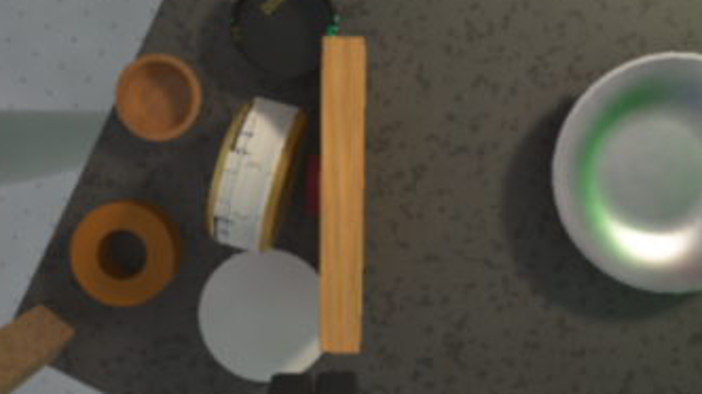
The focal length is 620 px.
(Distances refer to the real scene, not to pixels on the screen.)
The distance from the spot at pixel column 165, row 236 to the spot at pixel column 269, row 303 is 0.079 m.
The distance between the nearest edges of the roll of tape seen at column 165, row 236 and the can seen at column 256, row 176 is 0.037 m.
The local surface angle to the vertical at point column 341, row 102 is 90 degrees.
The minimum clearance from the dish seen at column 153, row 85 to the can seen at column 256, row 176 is 0.033 m.
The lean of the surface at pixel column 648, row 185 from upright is 90 degrees.
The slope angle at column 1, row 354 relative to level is 90 degrees.
